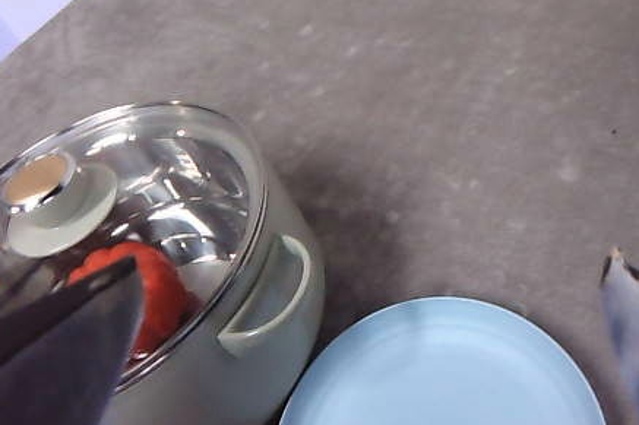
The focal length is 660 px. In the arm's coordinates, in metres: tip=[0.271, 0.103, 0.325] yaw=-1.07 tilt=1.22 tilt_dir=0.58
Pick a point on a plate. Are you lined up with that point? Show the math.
Plate: pixel (480, 412)
Spot straight below the gripper: below the image
Gap right in the image ≈ 0.009 m
Gap up in the image ≈ 0.117 m
Image right, in the arm's axes = (cos(yaw), sin(yaw)) = (cos(-1.07), sin(-1.07)) = (0.480, -0.877)
Image up, in the arm's axes = (-sin(yaw), cos(yaw)) = (0.877, 0.480)
Move = gap right × image right + gap up × image up = 0.009 × (0.480, -0.877) + 0.117 × (0.877, 0.480) = (0.107, 0.048) m
Goal = tip + move = (0.271, 0.103) + (0.107, 0.048) = (0.378, 0.151) m
Distance to move = √(0.107² + 0.048²) = 0.117 m
Lined up (within 0.02 m)? 0.117 ≥ 0.02, so no
